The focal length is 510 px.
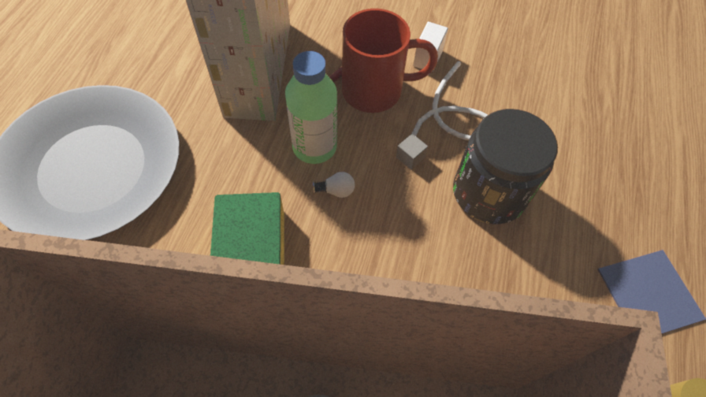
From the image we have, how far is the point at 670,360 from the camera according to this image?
48.5 centimetres

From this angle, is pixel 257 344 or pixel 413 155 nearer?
pixel 257 344

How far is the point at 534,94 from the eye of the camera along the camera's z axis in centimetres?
63.7

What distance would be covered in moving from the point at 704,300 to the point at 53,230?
0.658 metres

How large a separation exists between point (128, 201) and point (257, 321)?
25.7 centimetres

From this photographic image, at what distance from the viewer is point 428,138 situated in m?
0.601

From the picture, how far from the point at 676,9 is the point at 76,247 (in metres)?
0.802

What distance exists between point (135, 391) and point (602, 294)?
45.4cm

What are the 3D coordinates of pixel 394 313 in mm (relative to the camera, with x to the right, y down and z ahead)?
(25, 69, 307)

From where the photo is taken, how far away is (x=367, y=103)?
23.69 inches

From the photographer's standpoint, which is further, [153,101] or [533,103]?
[533,103]

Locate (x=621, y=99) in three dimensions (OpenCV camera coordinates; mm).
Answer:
(334, -123, 637)

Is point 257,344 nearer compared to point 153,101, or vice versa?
point 257,344

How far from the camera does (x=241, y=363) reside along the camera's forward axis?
47.0 cm

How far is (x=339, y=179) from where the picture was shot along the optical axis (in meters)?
0.539

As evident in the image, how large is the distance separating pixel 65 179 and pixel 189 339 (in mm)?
246

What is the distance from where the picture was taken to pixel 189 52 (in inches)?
25.79

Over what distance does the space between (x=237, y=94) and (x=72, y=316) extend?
0.948 ft

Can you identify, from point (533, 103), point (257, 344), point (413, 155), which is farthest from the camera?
point (533, 103)

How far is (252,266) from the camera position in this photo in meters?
0.286

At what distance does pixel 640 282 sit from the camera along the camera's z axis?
51.8cm

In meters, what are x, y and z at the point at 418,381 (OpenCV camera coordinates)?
(0.060, 0.167, 0.467)

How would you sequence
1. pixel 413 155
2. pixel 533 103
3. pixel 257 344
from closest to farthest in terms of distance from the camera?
pixel 257 344 < pixel 413 155 < pixel 533 103
